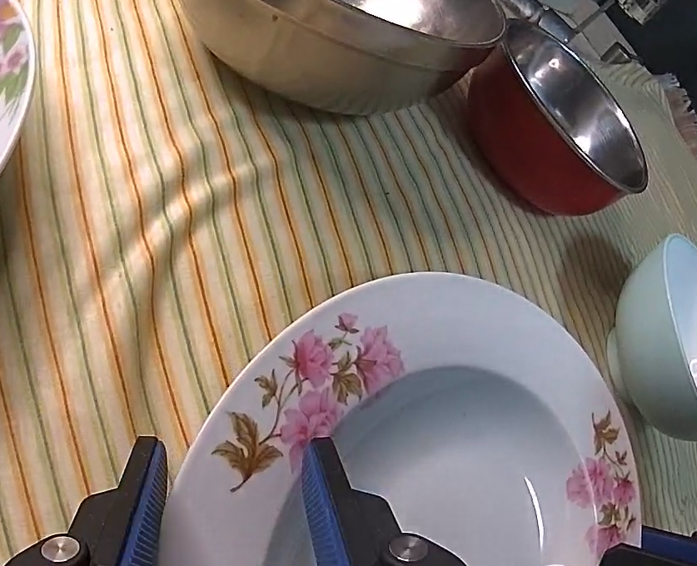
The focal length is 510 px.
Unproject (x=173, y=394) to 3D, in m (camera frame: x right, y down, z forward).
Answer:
(-0.050, 0.032, 0.139)

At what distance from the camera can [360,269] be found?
19.0cm

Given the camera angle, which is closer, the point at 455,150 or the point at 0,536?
the point at 0,536

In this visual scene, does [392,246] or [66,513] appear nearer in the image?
[66,513]

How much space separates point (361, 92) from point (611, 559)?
20.2cm

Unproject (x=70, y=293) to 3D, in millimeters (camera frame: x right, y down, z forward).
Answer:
(-80, 2, 132)

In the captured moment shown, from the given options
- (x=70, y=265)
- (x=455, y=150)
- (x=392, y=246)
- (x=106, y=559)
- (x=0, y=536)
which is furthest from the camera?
(x=455, y=150)

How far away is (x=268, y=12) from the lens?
0.473 ft

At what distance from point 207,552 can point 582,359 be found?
5.85 inches

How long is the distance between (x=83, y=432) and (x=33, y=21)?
0.570 ft

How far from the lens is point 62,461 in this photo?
115 mm

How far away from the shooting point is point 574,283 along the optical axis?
0.863 feet

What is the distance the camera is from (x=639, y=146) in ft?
0.846

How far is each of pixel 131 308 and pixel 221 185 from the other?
0.057 meters

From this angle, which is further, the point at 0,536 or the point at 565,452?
the point at 565,452

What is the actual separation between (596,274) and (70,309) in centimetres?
27.3

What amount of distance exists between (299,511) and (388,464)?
0.034 m

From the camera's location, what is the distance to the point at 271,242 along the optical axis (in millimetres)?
174

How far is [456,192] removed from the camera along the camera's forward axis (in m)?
0.233

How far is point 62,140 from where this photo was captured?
151mm

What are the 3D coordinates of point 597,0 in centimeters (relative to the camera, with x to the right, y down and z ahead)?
(38.3, -40.5, 60.0)

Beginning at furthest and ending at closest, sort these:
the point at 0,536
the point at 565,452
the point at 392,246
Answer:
the point at 392,246, the point at 565,452, the point at 0,536

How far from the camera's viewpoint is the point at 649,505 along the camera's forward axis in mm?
238
